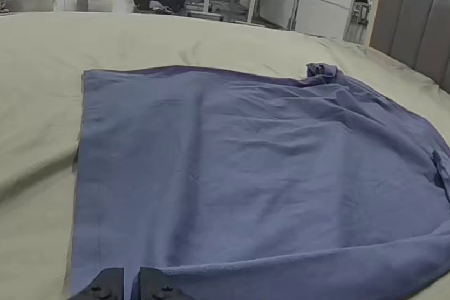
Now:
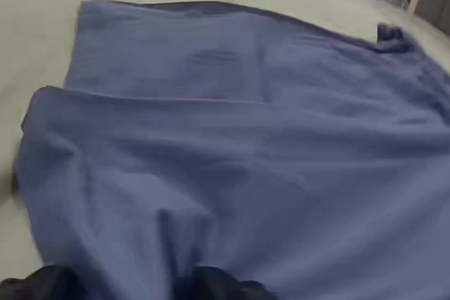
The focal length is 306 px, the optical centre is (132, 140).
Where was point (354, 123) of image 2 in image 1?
[258, 131]
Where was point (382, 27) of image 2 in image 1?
[310, 66]
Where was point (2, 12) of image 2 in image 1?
[29, 77]
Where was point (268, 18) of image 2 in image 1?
[210, 72]
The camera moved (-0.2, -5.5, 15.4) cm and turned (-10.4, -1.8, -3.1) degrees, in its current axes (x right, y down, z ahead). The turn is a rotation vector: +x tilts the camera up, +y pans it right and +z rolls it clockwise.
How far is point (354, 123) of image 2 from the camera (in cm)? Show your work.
Match in image 1: (258, 131)
Lens distortion: too large to triangulate
Depth: about 20.1 cm
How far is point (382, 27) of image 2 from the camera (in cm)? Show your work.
Match in image 1: (310, 66)
Lens distortion: too large to triangulate
Depth: about 35.7 cm
